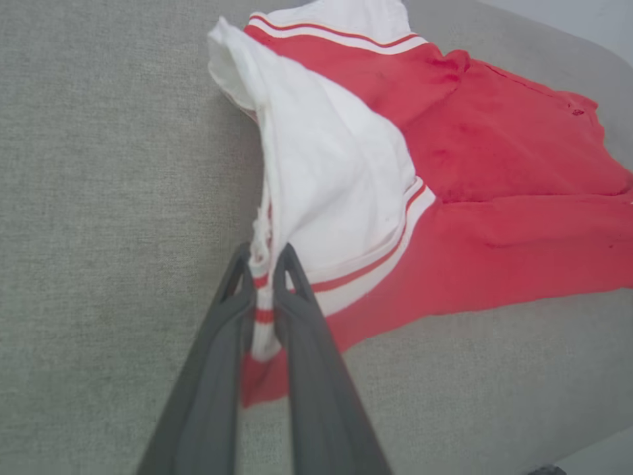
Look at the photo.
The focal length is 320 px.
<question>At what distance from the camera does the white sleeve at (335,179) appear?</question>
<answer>~11.9 cm</answer>
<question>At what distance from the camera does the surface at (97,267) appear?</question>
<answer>~16.2 cm</answer>
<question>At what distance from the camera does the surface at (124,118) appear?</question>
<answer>~18.9 cm</answer>
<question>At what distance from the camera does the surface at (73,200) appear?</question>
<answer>~16.5 cm</answer>
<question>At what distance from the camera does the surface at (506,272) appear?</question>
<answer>~26.4 cm</answer>
